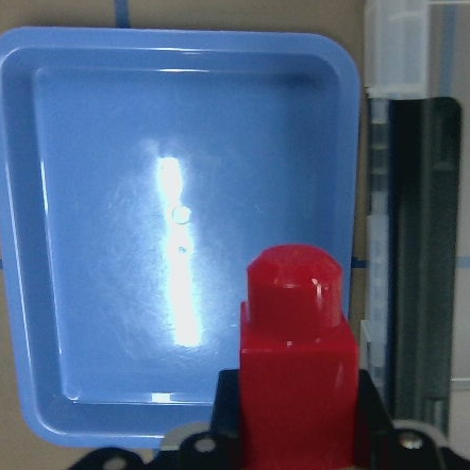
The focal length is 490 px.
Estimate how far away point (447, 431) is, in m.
0.249
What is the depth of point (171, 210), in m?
0.392
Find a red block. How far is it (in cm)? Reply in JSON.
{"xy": [298, 342], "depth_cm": 12.8}
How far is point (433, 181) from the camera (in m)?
0.211
